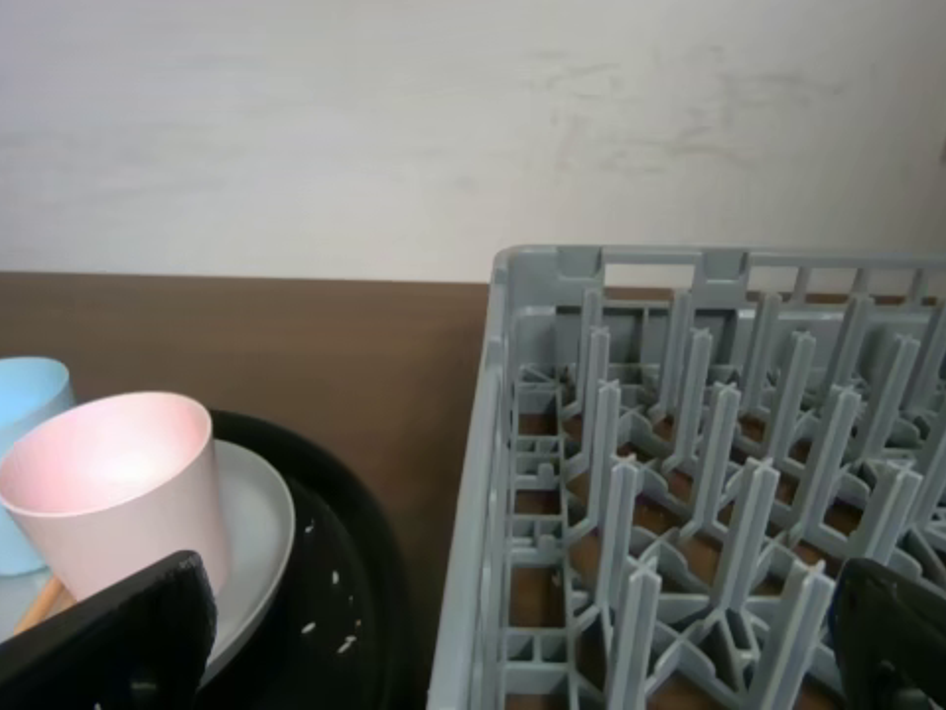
If I add a logo on one half, which half keeps it off the part of the pale plate seen at <257, 509>, left or right? right
Were the pale plate seen at <257, 509> exchanged with an item placed at the very middle of the picture, in which direction, right or left, would the item be carried? left
If the pink cup were pushed to the right in the image, would it end up nearer the photo's centre? yes
If someone wants the gripper to touch the pink cup, which way, right or left, should they move it in the camera's view? left
